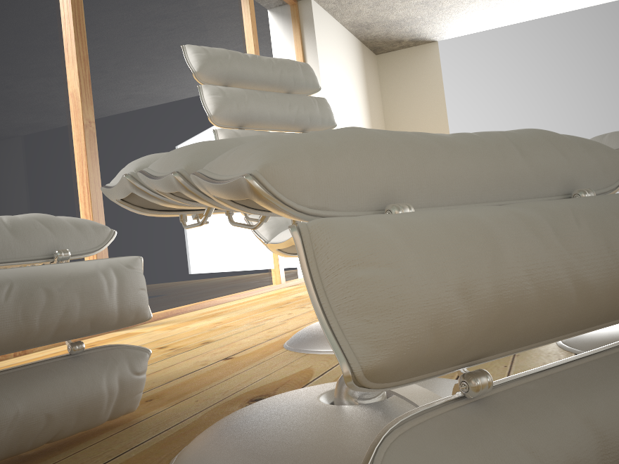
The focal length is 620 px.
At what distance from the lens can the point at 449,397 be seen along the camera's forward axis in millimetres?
507

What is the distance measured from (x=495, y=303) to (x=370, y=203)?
0.51 feet

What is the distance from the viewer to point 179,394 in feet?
4.37

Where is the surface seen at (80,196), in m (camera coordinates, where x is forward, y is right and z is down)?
(2.74, -1.00, -0.16)

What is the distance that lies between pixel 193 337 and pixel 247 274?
1.80 meters

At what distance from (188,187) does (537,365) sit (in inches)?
33.9

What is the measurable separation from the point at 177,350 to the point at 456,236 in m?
1.65

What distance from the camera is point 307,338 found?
172 cm

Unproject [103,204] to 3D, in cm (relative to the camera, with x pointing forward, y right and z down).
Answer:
(283, -94, -12)

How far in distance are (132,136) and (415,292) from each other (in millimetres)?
2907

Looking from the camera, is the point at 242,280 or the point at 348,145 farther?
the point at 242,280

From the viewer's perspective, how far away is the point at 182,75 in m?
3.62

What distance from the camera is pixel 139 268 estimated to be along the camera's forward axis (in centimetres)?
114

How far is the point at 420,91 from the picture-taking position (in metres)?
7.21

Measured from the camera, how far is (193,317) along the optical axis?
10.00 ft

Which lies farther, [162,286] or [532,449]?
[162,286]

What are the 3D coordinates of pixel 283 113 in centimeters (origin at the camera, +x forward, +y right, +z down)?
(208, -9, -40)

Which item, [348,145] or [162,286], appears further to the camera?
[162,286]

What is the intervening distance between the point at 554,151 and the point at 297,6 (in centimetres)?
513

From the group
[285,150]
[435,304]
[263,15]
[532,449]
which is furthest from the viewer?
[263,15]

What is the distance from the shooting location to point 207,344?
6.74ft

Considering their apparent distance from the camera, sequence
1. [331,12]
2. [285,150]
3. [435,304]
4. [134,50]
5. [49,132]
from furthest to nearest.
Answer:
[331,12] → [134,50] → [49,132] → [285,150] → [435,304]

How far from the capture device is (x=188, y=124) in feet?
11.9
